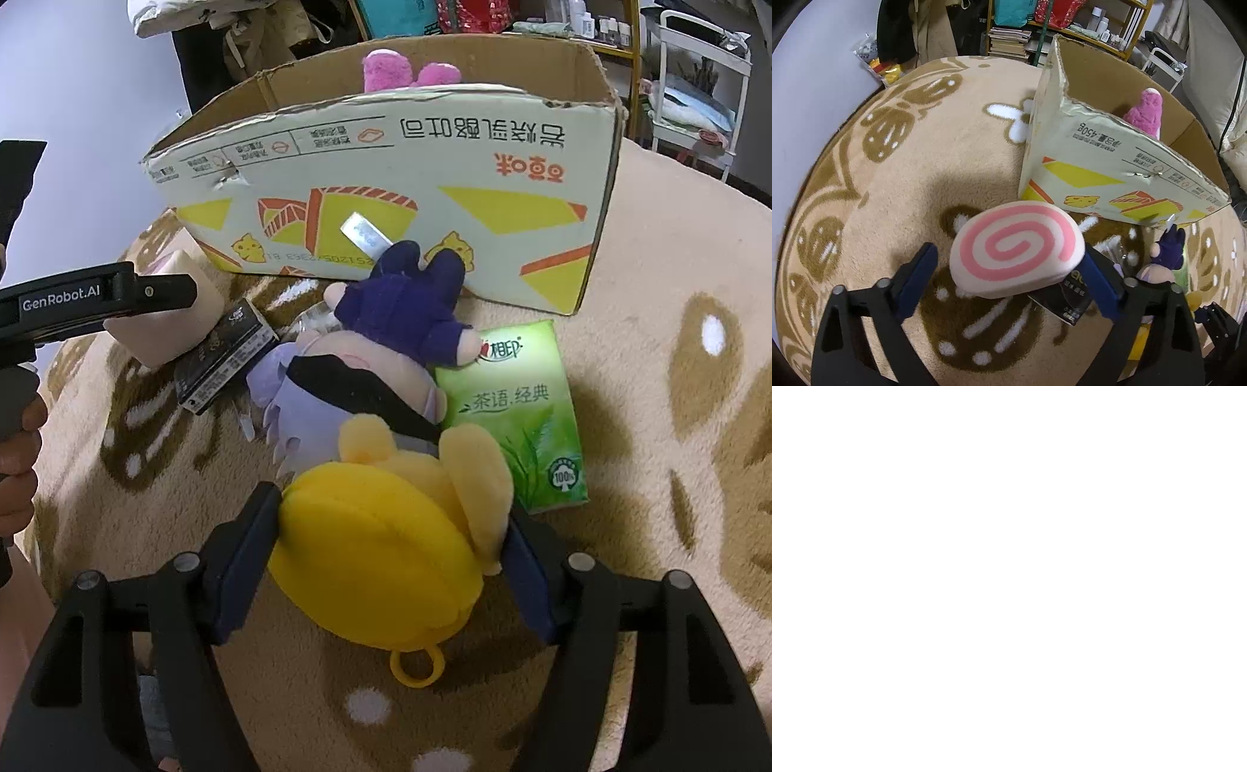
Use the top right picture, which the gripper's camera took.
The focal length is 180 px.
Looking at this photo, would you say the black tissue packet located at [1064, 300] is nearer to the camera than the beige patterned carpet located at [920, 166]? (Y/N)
Y
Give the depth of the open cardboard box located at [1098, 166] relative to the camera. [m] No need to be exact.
It's about 0.10 meters away.
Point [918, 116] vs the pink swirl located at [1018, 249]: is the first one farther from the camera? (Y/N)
Y
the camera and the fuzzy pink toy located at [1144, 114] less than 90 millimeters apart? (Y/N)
N
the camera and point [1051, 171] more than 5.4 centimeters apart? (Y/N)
Y
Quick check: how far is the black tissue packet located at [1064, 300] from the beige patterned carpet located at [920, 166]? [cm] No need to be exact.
About 18 centimeters, straight-line.
